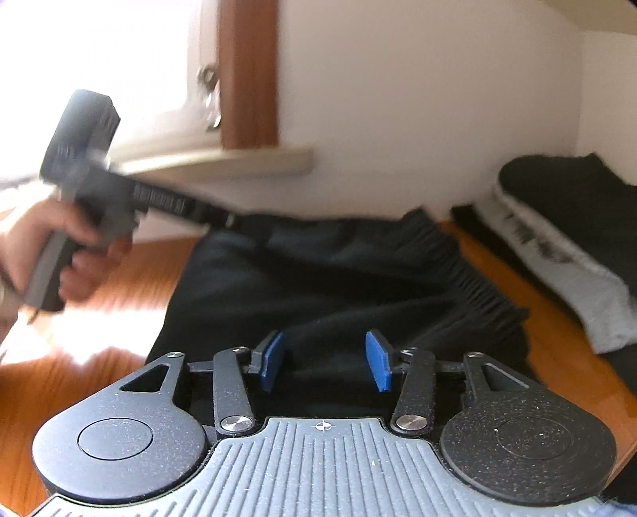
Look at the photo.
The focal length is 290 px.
the spot at (134,298) distance to camera:
27 centimeters
farther from viewpoint the spot at (135,444) vs the spot at (557,189):
the spot at (557,189)
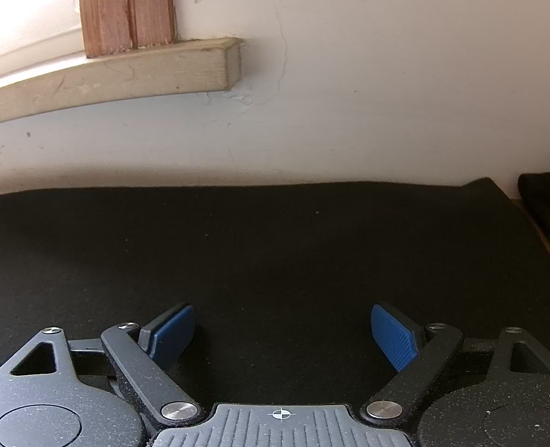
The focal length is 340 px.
the spot at (248,312) distance to camera:
16 centimeters
farther from viewpoint the spot at (39,112) vs the spot at (227,359):
the spot at (39,112)
